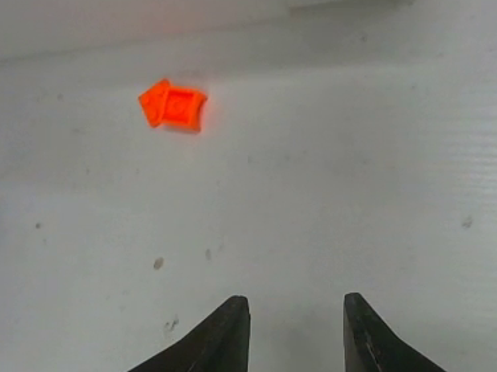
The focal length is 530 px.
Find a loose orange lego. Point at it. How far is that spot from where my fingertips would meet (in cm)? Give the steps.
Where the fingertips would meet: at (295, 305), depth: about 14.9 cm
Loose orange lego: at (174, 105), depth: about 22.2 cm
Forward = object depth - fingertip depth = 22.2 - 14.9 = 7.3 cm
Right of the fingertips: about -5.4 cm
Down from the fingertips: about -7.6 cm
Total distance = sqrt(forward^2 + right^2 + down^2) = sqrt(7.3^2 + (-5.4)^2 + (-7.6)^2) = 11.8 cm
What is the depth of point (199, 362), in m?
0.09
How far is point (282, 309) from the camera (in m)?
0.21
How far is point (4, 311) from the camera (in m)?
0.25
